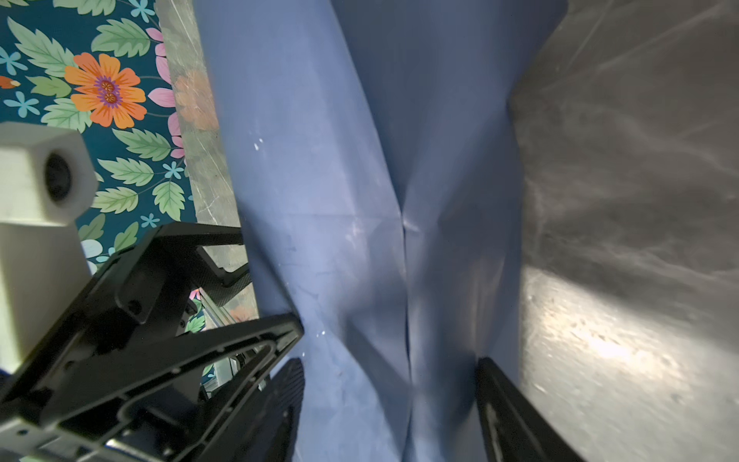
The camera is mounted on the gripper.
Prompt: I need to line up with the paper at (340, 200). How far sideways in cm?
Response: 1.3 centimetres to the left.

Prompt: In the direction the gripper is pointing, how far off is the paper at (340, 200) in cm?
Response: About 1.1 centimetres.

